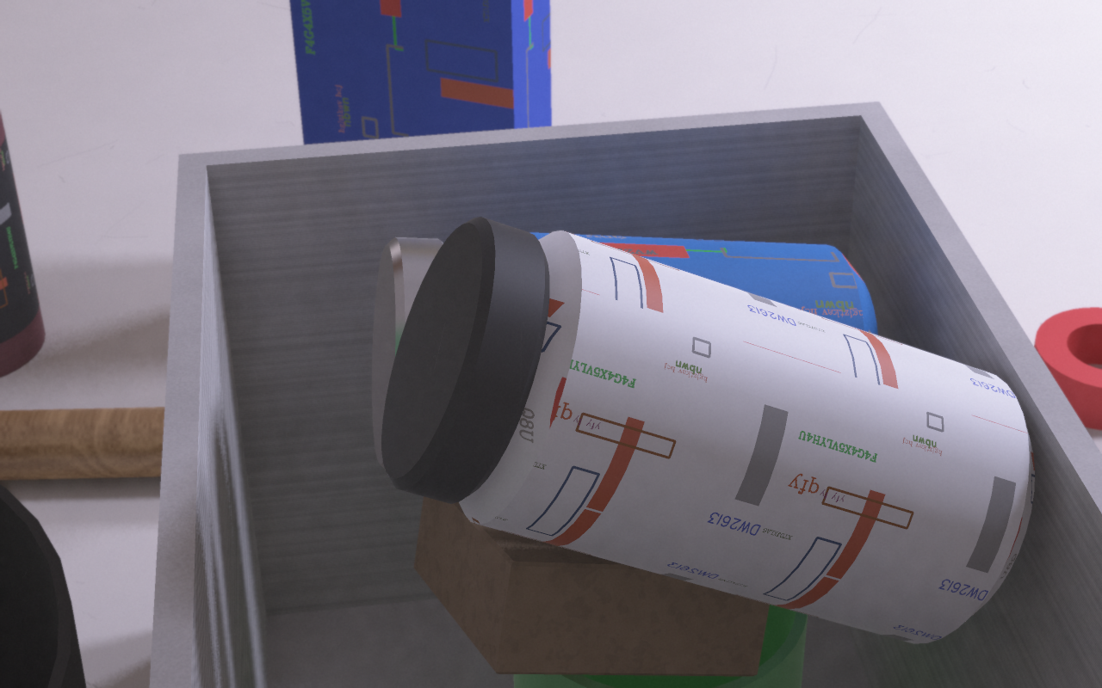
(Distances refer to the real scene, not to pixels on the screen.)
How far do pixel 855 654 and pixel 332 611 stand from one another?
0.554 ft

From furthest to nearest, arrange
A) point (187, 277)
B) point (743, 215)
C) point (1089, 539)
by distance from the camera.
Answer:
point (743, 215), point (187, 277), point (1089, 539)

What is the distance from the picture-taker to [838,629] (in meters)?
0.59

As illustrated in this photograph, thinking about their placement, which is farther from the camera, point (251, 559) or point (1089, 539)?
point (251, 559)

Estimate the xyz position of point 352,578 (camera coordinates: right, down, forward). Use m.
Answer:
(-0.064, 0.076, 0.597)

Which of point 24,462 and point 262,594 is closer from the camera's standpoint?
point 262,594

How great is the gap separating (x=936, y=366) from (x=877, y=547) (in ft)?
0.15

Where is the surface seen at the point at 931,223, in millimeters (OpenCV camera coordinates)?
(98, -31, 477)

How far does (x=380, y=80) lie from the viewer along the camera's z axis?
27.28 inches

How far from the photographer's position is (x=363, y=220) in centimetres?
52.3

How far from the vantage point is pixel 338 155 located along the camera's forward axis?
0.51 meters

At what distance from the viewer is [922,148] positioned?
86.4cm

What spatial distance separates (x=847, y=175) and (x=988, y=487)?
0.532ft

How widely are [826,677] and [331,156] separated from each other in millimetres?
223

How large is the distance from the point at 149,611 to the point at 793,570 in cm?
28.6

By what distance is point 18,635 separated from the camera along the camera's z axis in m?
0.51

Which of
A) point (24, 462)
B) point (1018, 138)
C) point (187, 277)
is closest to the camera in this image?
point (187, 277)

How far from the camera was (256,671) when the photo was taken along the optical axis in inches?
20.77

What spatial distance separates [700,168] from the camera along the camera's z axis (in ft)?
1.74

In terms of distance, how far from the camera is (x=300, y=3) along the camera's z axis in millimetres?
687

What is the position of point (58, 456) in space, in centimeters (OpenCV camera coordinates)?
(-17.3, 4.0, 65.0)

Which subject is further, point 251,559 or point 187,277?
point 251,559

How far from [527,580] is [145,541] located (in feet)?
0.85
